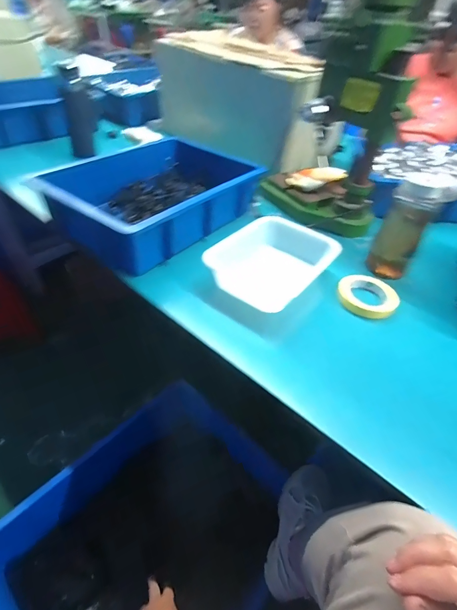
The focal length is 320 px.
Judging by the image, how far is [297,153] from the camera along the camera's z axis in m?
0.975

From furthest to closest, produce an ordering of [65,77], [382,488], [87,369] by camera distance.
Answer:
1. [87,369]
2. [65,77]
3. [382,488]

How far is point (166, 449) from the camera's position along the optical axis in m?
0.860

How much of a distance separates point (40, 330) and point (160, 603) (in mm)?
1249

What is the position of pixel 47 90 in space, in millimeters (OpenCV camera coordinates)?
(-527, -626, 936)

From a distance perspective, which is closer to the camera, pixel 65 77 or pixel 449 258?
pixel 449 258

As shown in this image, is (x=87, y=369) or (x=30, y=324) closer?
(x=30, y=324)

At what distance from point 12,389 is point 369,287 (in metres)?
1.392

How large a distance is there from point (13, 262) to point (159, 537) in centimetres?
125.5

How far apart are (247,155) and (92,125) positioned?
78.8 centimetres

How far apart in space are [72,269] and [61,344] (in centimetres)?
36.9

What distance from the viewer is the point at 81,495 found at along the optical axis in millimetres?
776

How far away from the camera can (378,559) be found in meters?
0.311

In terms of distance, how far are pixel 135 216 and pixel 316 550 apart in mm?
633

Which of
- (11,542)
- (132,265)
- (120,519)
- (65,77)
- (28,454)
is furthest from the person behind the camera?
(28,454)

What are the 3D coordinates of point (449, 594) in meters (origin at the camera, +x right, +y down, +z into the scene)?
(0.161, 0.212, 0.234)

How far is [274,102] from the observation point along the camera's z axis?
1385 mm

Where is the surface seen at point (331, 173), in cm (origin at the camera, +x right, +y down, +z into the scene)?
(28.4, -36.1, 88.2)

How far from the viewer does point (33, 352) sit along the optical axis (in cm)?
142.2

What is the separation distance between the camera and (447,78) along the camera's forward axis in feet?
3.988

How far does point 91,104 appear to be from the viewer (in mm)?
932

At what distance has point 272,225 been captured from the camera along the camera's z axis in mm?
690

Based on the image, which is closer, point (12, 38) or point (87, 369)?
point (12, 38)
